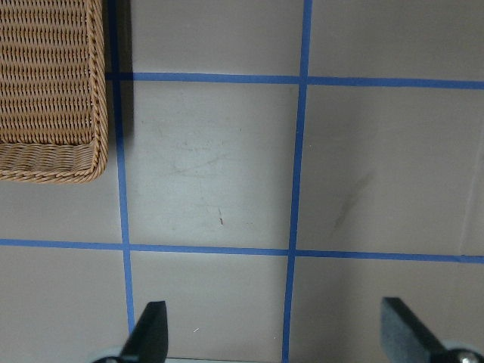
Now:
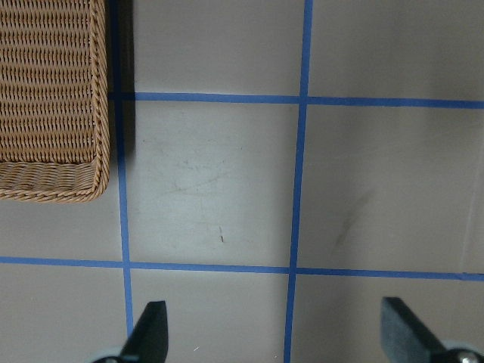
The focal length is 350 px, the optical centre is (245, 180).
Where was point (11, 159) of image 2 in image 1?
[9, 141]
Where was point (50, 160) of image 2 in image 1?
[48, 141]
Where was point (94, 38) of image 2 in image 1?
[91, 15]
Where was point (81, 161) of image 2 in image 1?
[79, 142]
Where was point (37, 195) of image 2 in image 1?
[36, 176]
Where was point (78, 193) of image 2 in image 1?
[76, 174]
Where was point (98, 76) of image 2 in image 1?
[95, 54]
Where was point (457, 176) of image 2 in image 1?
[457, 158]
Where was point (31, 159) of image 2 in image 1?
[29, 141]
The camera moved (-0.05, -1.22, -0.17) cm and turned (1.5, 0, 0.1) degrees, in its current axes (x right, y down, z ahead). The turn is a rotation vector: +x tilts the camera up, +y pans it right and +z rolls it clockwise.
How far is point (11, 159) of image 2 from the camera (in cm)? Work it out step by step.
Same point in image 1: (9, 141)
Lens distortion: small
With the camera's turn undone = (9, 141) rotated by (-1.5, 0, -0.1) degrees = (10, 151)
Parallax in y = 151 − 159 = -8 px, too small to triangulate
Estimated depth ≈ 46.6 cm
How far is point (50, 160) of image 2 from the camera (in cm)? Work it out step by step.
Same point in image 1: (48, 141)
Lens distortion: small
With the camera's turn undone = (48, 141) rotated by (-1.5, 0, -0.1) degrees = (48, 151)
Parallax in y = 151 − 160 = -9 px, too small to triangulate
Estimated depth ≈ 46.4 cm
